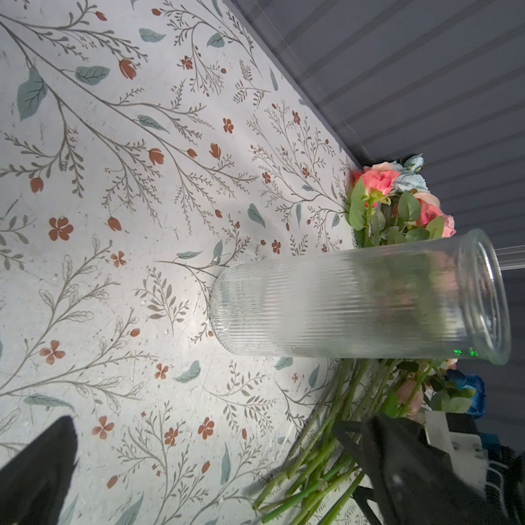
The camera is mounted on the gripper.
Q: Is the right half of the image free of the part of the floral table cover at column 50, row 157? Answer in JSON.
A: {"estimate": "yes"}
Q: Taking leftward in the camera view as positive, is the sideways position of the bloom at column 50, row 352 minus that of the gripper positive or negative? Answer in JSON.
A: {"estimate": "positive"}
